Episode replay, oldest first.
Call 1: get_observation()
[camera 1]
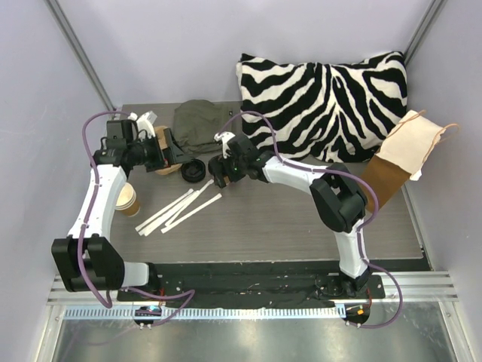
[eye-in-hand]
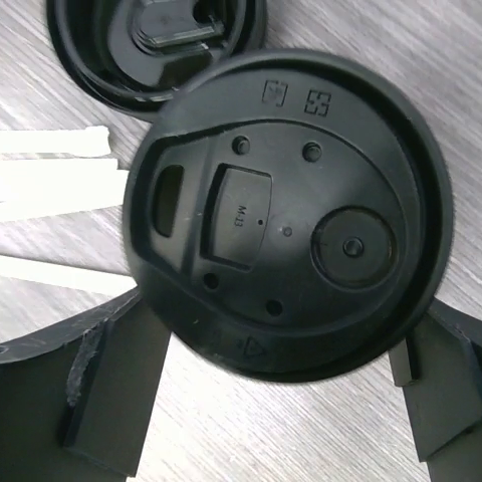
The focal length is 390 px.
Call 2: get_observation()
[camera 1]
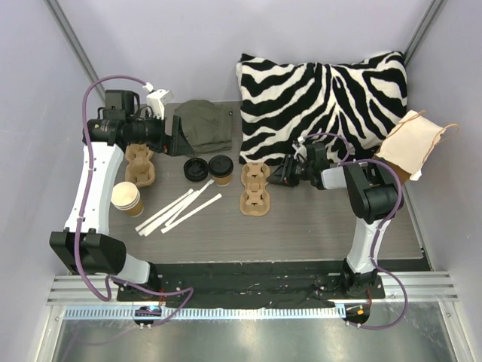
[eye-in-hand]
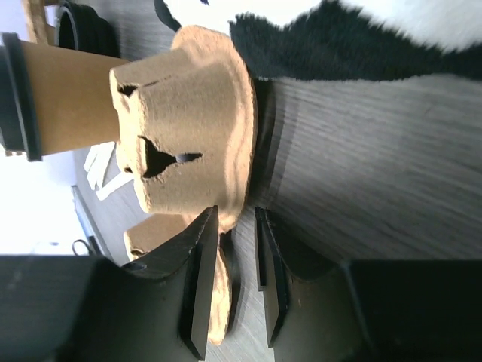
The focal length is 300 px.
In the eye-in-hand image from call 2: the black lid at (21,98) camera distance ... 18 centimetres
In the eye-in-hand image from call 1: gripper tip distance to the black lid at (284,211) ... 6 centimetres
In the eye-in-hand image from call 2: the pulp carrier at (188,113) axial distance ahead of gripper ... 2 centimetres
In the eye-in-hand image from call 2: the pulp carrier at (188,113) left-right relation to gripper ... left
